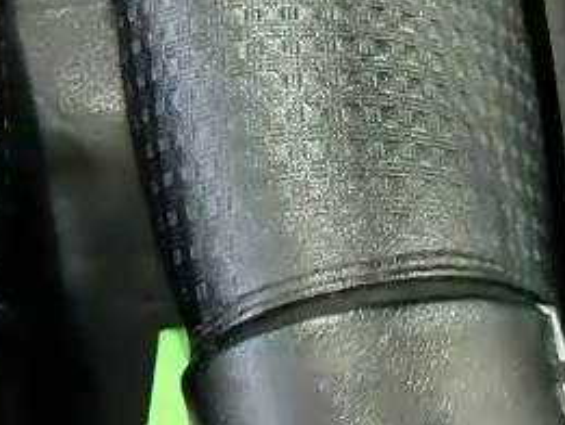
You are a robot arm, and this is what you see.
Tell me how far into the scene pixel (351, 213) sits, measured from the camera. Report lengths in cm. 10.4 centimeters.
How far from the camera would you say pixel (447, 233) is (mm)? 105 millimeters.
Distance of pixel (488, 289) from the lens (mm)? 105 millimeters.
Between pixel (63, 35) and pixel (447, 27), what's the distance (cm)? 10.5 centimeters.
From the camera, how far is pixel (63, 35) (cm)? 18.3 centimeters.
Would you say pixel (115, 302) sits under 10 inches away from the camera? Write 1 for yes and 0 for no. 1
